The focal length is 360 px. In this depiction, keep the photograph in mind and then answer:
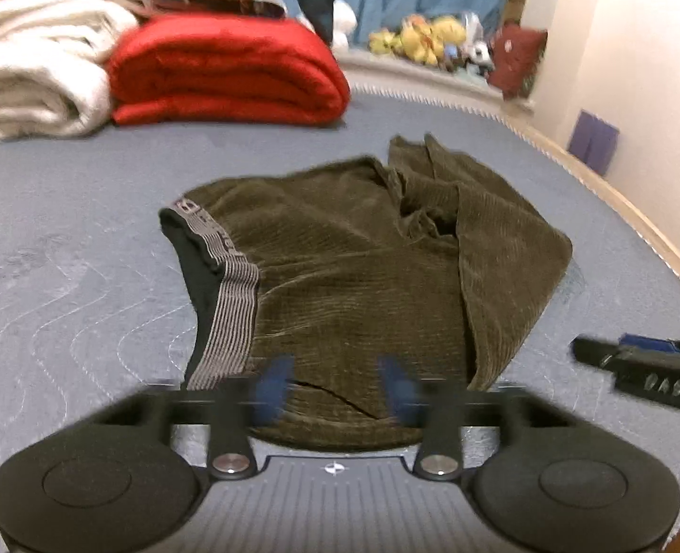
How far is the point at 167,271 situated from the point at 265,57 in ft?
1.829

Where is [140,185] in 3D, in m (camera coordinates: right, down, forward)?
(-0.327, -0.148, 0.506)

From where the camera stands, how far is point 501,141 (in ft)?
3.665

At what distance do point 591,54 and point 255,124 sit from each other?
1.655 metres

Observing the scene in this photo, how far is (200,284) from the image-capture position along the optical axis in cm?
34.9

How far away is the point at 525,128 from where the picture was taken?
4.275ft

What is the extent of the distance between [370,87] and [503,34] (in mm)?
809

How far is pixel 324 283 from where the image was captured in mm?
375

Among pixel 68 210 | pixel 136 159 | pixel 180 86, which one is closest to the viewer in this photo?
pixel 68 210

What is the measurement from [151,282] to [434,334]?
0.310 meters

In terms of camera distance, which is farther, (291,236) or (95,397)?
(291,236)

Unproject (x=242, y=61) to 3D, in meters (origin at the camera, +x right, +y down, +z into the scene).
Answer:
(-0.214, -0.473, 0.660)

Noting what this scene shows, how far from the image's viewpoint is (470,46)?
1.392 meters

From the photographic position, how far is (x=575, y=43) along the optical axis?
117.0cm

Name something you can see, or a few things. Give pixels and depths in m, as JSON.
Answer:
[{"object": "grey striped knitted waistband", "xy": [231, 323], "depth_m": 0.300}, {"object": "pants", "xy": [361, 281], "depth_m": 0.391}]

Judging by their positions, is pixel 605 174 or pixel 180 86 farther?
pixel 605 174

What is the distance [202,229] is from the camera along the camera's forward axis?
397 mm

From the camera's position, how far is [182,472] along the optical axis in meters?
0.054
